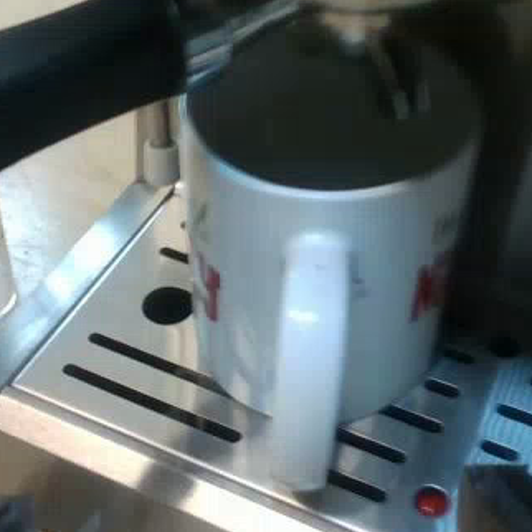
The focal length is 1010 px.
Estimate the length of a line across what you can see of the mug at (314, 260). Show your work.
Actual size ≈ 7.3 cm
Edges: (192, 260), (450, 260)
Size in the image = 450 − 192 = 258 px
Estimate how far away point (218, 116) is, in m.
0.267
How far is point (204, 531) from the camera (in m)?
0.301
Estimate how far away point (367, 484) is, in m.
0.301
